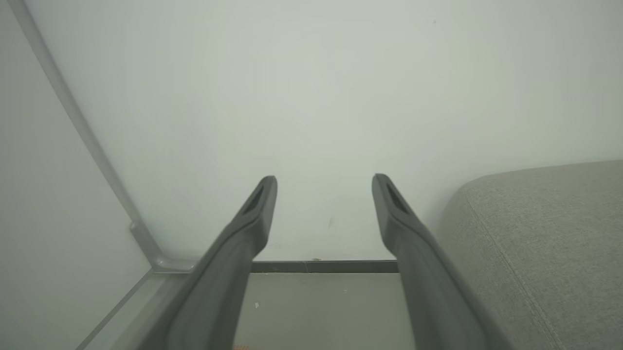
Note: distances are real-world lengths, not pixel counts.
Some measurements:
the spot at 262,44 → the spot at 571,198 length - 53.8 centimeters
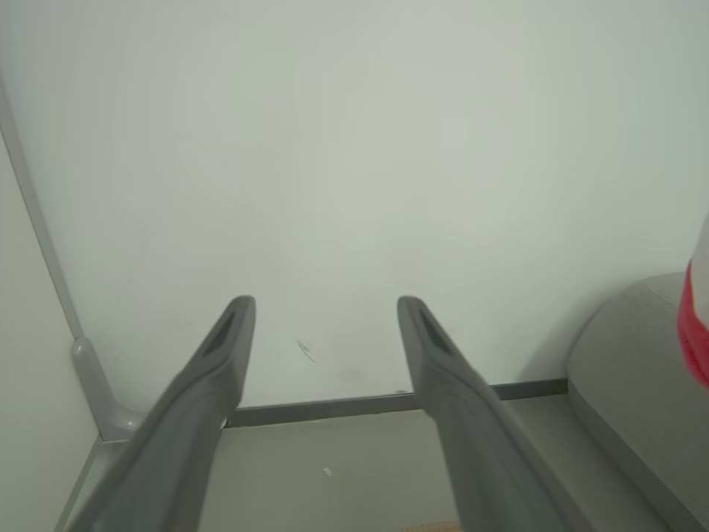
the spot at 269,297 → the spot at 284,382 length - 18.6 centimeters
